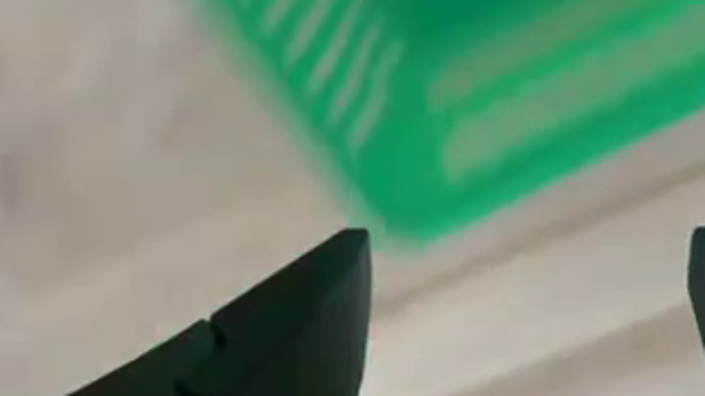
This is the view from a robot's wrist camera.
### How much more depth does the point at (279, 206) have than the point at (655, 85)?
2.9 inches

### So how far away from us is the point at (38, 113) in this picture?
7.2 inches

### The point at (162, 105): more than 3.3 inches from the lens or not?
yes

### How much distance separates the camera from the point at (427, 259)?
7.9 inches

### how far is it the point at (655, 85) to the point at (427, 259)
3.7 inches

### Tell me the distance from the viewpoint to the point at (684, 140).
7.0 inches

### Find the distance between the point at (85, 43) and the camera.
6.8 inches

